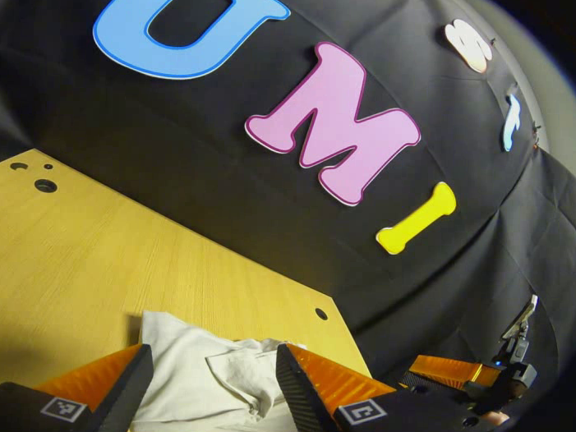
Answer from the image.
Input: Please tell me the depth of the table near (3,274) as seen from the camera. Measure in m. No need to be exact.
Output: Roughly 0.18 metres
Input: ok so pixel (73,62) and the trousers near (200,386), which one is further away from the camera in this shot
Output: Pixel (73,62)
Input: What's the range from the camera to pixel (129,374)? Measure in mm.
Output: Roughly 80 millimetres
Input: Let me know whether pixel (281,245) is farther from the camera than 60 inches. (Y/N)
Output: N
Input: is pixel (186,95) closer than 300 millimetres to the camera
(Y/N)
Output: N
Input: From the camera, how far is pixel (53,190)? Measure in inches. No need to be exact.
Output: Roughly 16 inches
